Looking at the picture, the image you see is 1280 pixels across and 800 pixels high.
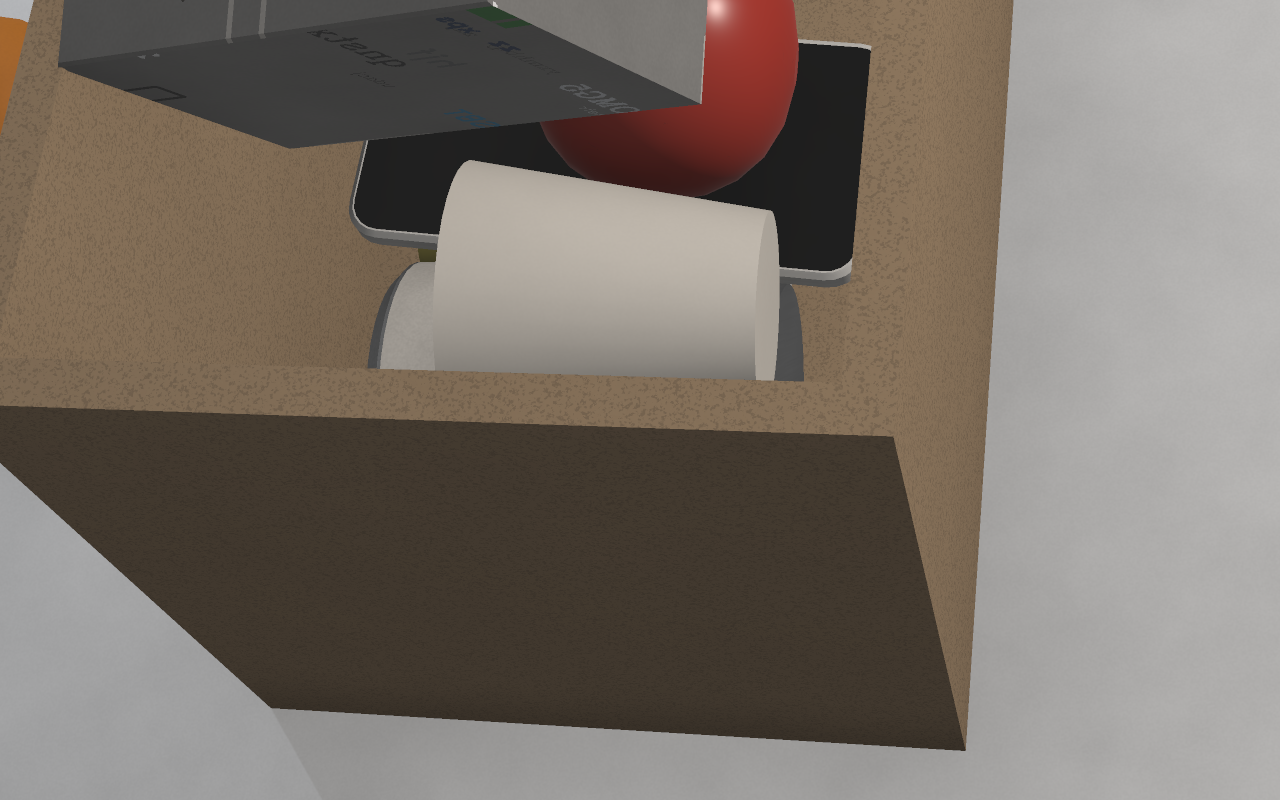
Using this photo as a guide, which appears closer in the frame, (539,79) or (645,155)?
(539,79)

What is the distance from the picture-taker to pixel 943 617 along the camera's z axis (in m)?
0.583

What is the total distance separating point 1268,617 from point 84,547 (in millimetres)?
347

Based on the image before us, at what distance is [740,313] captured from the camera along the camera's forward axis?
57.9 centimetres

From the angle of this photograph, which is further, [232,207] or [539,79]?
[232,207]

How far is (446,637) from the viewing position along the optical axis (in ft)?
2.033

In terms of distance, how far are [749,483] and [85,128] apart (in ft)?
0.573

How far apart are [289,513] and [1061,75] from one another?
1.018 feet

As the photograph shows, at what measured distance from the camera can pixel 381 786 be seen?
0.689 meters

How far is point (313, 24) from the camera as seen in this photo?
495 mm

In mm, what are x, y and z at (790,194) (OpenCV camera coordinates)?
(40, -55, 653)

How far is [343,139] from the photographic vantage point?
58.7 centimetres

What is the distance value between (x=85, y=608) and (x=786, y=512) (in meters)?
0.297

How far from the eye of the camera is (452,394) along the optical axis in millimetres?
486

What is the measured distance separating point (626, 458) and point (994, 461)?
8.99 inches

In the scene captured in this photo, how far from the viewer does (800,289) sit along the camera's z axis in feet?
2.377

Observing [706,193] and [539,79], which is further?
[706,193]

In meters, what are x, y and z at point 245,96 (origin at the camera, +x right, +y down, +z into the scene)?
(-0.089, -0.069, 0.552)

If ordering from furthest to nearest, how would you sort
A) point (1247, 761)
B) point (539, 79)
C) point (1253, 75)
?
point (1253, 75), point (1247, 761), point (539, 79)

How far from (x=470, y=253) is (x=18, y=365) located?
120 mm

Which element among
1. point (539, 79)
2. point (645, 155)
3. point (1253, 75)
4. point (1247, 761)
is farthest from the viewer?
point (1253, 75)

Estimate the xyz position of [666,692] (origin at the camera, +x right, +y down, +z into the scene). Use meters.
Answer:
(0.007, 0.077, 0.643)

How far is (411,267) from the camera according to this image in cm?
68.0
